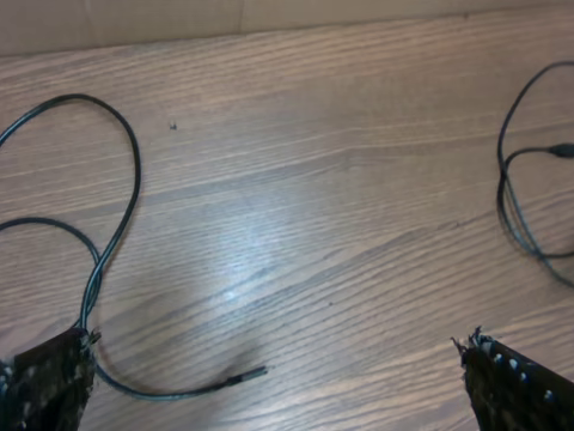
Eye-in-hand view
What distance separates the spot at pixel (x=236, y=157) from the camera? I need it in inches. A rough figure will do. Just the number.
16

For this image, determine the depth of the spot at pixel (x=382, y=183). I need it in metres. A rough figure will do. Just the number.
0.42

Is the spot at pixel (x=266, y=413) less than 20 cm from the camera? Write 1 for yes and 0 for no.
0

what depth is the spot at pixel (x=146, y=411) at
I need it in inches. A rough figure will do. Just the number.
13

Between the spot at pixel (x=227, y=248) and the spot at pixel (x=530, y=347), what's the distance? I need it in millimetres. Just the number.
342

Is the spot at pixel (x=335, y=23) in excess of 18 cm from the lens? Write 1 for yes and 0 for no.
1

